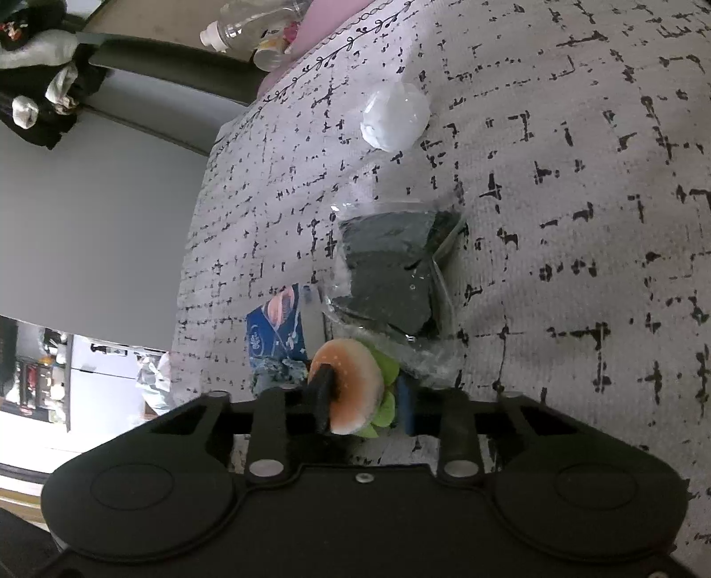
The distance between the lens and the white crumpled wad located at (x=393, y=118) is 16.1 cm.
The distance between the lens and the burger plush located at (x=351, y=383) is 13.0 cm.
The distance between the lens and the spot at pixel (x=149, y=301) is 114.7 cm.
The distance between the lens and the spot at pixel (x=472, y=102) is 15.1 cm.
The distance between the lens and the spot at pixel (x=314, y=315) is 21.0 cm.
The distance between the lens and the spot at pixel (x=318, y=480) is 5.4 cm.
